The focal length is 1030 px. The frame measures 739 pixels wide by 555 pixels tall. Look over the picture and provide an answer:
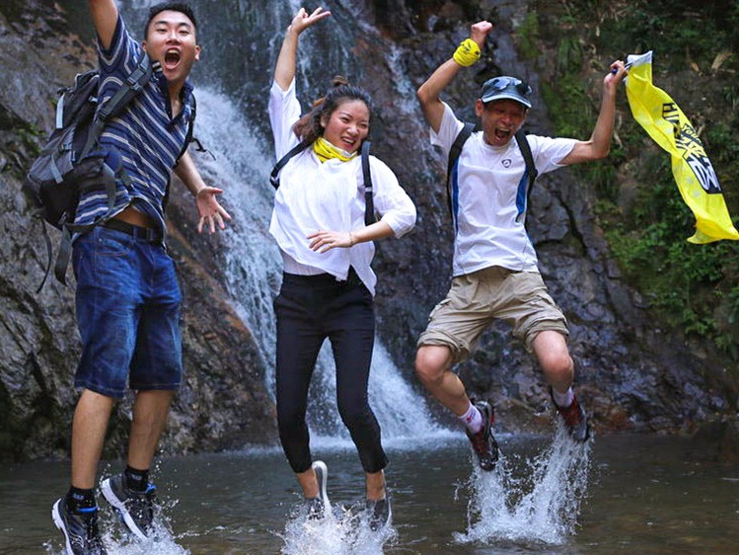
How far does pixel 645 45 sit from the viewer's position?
42.2 feet

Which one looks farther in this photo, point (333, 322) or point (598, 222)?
point (598, 222)

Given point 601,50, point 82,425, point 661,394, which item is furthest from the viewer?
point 601,50

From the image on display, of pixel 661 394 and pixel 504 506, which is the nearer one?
pixel 504 506

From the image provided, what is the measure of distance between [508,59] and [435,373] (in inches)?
341

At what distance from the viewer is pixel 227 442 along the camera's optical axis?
9246 mm

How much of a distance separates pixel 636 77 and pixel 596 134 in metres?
0.45

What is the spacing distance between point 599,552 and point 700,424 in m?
6.39

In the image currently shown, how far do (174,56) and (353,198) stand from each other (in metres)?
1.03

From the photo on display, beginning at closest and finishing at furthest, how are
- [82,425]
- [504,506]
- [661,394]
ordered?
[82,425] → [504,506] → [661,394]

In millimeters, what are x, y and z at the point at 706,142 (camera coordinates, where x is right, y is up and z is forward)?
(3880, 1550, 11996)

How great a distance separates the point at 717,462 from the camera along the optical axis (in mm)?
7771

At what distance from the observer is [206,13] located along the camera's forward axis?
1339cm

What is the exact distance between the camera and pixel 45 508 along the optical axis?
6.02 metres

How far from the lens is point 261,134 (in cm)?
1240

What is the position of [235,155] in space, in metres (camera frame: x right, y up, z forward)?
(-1.57, 1.43, 11.98)

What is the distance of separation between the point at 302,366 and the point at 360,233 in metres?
0.72

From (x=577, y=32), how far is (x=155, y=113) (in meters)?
9.95

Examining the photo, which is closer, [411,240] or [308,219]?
[308,219]

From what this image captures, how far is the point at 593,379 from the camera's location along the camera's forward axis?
11.0m

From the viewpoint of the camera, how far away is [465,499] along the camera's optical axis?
6.19 metres

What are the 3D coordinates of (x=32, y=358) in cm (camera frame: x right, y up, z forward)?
(-296, -71, 891)

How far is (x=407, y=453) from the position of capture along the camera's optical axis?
8.72 meters
